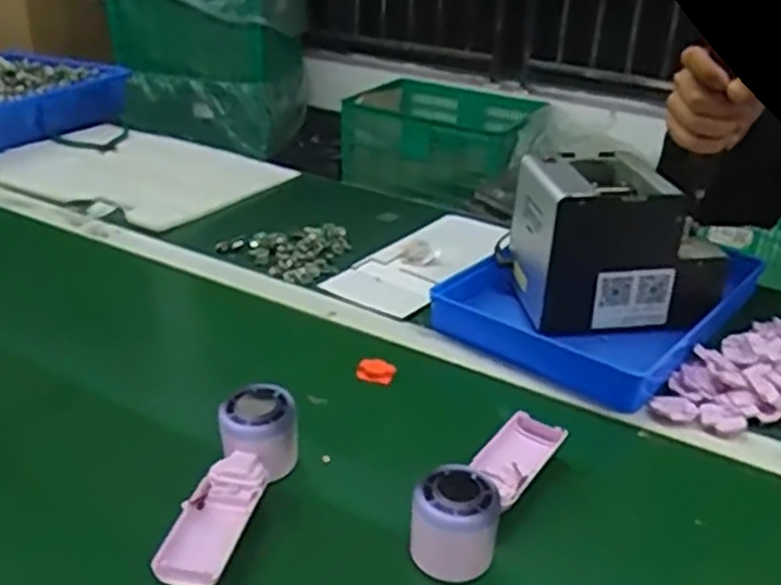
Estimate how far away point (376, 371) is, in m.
0.715
